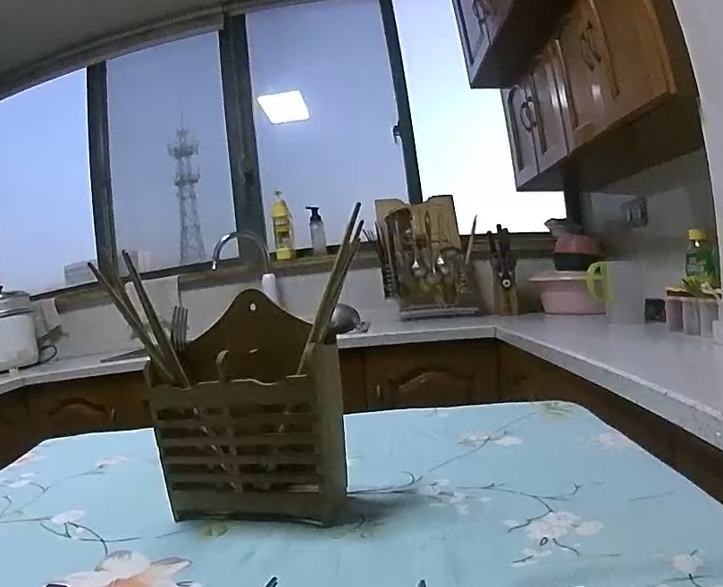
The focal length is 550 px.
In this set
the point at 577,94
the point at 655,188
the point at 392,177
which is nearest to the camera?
the point at 577,94

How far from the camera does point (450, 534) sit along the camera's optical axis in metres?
0.35

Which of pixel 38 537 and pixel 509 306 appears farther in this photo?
pixel 509 306

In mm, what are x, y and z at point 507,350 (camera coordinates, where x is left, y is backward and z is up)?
(-363, -1338, -131)

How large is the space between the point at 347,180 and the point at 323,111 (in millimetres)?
330

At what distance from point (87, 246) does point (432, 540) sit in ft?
7.57

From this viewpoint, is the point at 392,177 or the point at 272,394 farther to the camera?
the point at 392,177

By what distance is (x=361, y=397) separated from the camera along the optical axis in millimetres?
1464

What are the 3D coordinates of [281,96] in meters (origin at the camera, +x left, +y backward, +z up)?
(0.316, -2.251, 0.863)

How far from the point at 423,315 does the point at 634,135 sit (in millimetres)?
930

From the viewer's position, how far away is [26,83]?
2.21m

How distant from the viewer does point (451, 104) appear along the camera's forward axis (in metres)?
2.20

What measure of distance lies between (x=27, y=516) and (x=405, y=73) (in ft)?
7.15

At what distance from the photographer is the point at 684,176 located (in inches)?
52.15

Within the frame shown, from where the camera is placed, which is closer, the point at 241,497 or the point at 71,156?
the point at 241,497

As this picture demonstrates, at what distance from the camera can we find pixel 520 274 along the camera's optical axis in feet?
6.25

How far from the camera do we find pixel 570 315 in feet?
5.50

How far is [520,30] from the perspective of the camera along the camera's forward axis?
4.960 ft

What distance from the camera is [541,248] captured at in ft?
6.59

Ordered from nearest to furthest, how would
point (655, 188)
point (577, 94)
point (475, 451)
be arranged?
point (475, 451) < point (577, 94) < point (655, 188)

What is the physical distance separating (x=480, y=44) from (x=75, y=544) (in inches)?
76.03

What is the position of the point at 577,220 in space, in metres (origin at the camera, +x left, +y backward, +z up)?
(-0.877, -2.134, 0.334)

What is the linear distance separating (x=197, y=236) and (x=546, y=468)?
6.548ft
